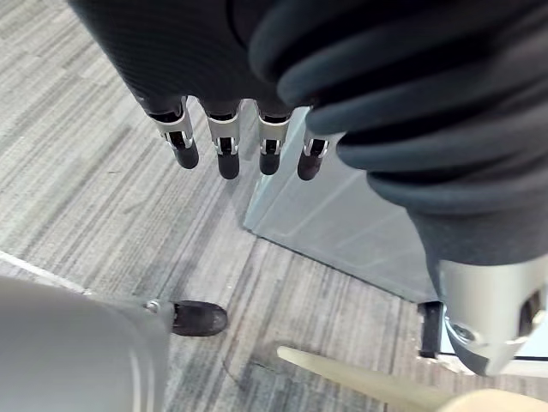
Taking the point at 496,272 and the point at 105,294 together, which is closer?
the point at 496,272

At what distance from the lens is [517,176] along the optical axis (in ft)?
0.20

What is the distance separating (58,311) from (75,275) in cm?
40.5

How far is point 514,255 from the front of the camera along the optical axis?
89mm

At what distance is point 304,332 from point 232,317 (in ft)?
0.55

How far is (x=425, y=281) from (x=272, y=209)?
397 millimetres

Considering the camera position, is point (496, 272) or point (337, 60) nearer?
point (337, 60)

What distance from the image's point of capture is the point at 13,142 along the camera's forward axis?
0.59m

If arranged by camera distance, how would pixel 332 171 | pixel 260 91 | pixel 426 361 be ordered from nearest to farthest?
pixel 260 91 < pixel 332 171 < pixel 426 361

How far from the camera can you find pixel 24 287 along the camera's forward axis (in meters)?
0.18

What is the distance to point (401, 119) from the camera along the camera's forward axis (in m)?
0.06

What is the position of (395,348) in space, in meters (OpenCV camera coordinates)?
(0.302, 0.354, 0.625)

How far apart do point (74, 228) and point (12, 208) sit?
12.6 centimetres

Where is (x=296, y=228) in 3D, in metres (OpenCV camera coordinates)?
(0.049, 0.049, 0.564)

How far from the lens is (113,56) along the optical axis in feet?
0.22

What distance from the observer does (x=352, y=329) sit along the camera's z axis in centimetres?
61.3

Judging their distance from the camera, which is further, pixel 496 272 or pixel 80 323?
pixel 80 323

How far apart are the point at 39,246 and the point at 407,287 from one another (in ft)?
2.67

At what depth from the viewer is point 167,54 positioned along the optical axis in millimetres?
66

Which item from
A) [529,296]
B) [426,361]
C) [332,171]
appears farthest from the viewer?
[426,361]

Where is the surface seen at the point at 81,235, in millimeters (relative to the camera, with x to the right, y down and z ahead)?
(-397, 61, 544)

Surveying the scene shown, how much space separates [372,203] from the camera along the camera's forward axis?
418 millimetres

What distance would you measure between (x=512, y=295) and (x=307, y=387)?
21.68 inches
